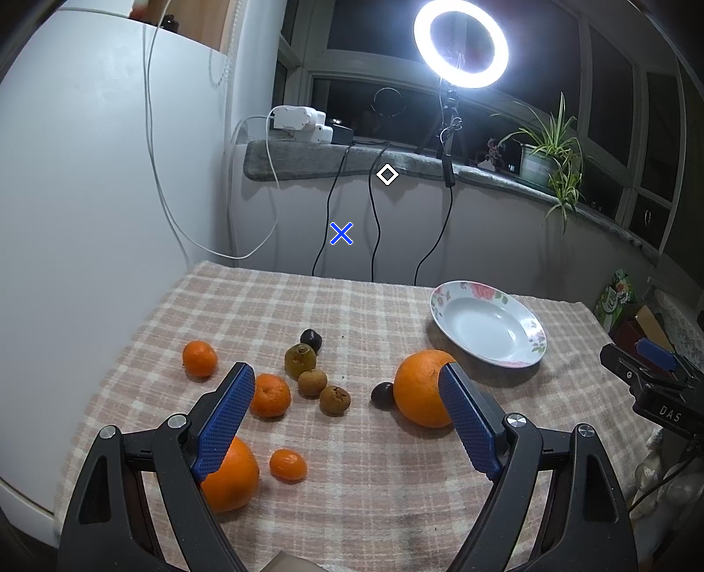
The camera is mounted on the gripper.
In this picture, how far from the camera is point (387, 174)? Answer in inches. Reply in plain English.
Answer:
Depth: 19.7 inches.
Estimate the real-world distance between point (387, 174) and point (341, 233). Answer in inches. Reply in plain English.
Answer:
Estimated: 6.3 inches.
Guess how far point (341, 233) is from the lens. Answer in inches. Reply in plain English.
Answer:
Roughly 22.6 inches from the viewpoint.
